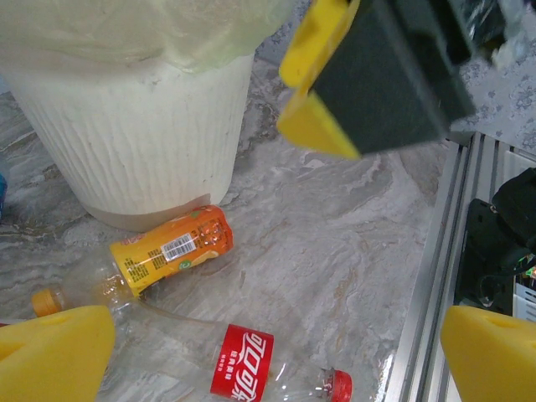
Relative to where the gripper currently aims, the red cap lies 6.3 centimetres to the right and 21.1 centimetres down.
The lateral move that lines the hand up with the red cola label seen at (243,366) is 2.8 centimetres to the left.
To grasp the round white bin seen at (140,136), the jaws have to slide left.
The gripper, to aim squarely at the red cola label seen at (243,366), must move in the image down.
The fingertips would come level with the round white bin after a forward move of 20.5 centimetres.
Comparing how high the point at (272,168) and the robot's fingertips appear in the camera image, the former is higher.
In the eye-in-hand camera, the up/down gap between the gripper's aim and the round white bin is 0.2 centimetres up.
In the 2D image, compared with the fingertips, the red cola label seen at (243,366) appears lower.
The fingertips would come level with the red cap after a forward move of 12.8 centimetres.
